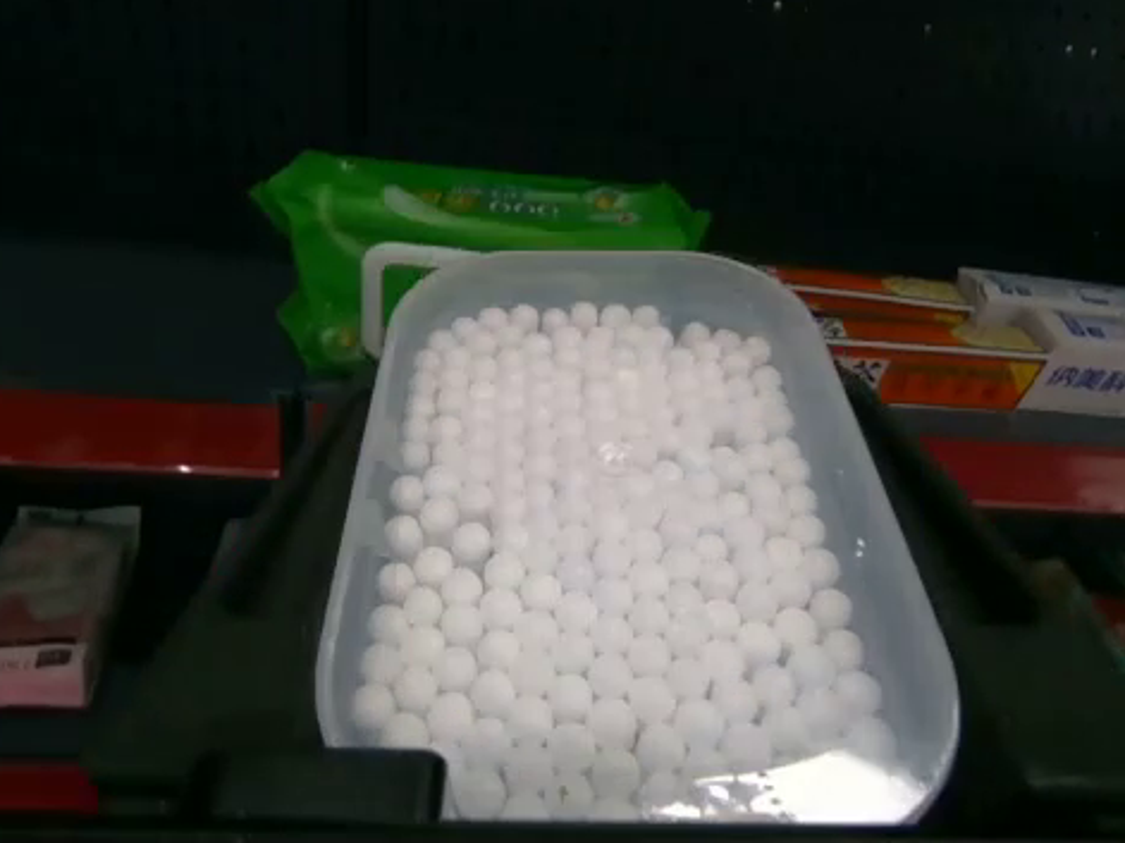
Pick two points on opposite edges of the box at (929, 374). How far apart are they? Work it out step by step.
Physical size ~ 4.8 cm
Edges: (927, 405), (933, 324)
Size in the image = sqrt((933 - 927)**2 + (405 - 324)**2) = 81 px
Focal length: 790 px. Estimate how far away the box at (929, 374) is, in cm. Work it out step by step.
Distance = focal length * physical size / size in the image = 790 * 4.8 / 81 = 46.8 cm
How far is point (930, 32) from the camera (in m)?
0.608
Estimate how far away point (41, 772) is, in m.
0.662
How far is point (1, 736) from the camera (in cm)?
67.2
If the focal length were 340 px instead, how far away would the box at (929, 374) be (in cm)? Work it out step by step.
Distance = focal length * physical size / size in the image = 340 * 4.8 / 81 = 20.1 cm
